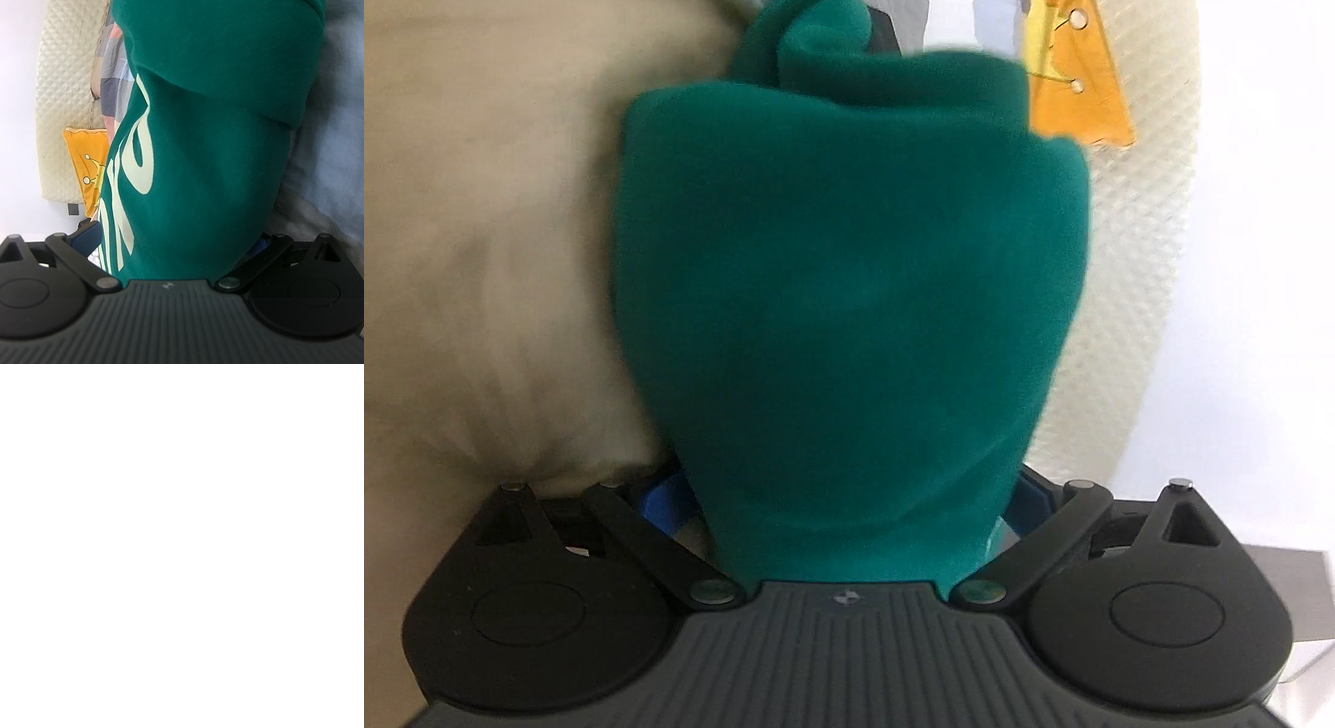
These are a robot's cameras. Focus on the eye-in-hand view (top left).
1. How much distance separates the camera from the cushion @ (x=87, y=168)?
110.8 centimeters.
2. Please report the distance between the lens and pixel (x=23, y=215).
135.4 centimeters.
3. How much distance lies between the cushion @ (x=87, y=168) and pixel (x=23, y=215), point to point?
89.2 centimeters.
